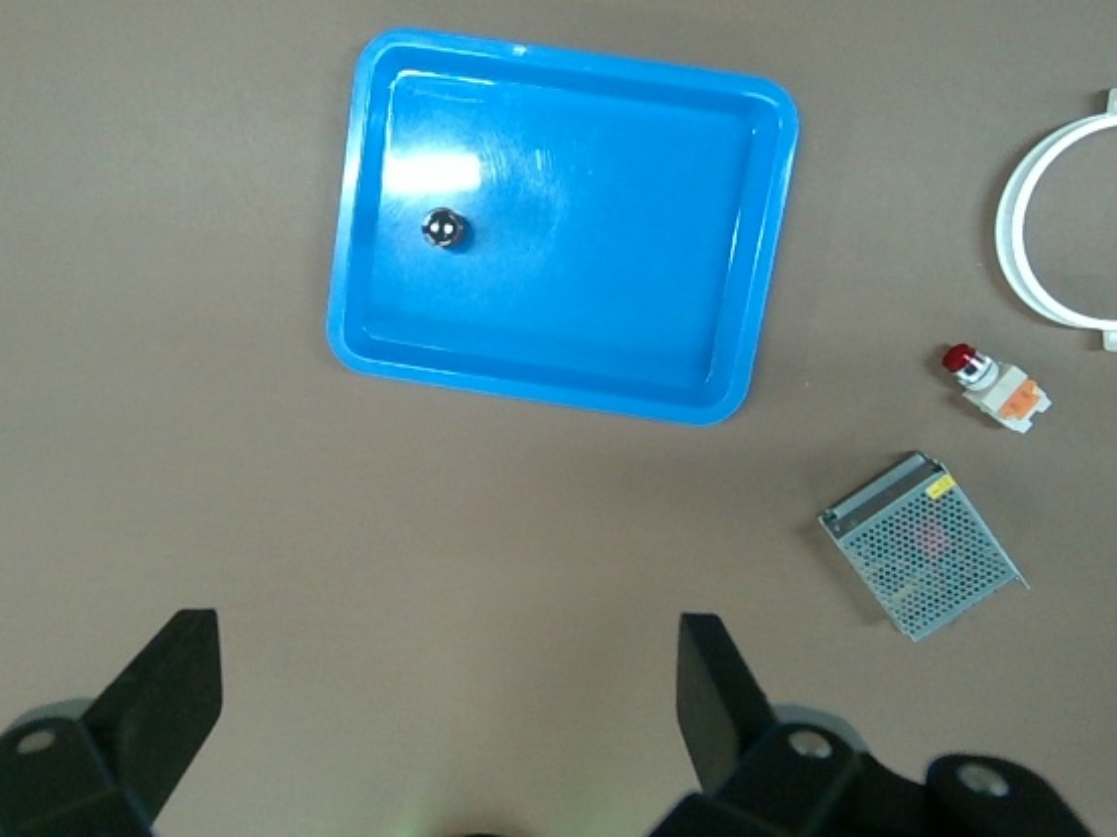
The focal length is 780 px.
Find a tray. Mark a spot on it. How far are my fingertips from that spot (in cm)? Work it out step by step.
Where the fingertips would meet: pixel (448, 657), depth ~ 16.4 cm
Tray: pixel (542, 383), depth ~ 61.7 cm
Ahead = object depth - fingertip depth = 61.7 - 16.4 = 45.3 cm
Right of the fingertips ~ 4.6 cm
Down from the fingertips ~ -4.6 cm
Straight-line distance = sqrt(ahead**2 + right**2 + down**2) = sqrt(45.3**2 + 4.6**2 + (-4.6)**2) = 45.8 cm
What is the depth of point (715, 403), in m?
0.61
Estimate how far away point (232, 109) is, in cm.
61.9
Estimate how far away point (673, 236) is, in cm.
61.7
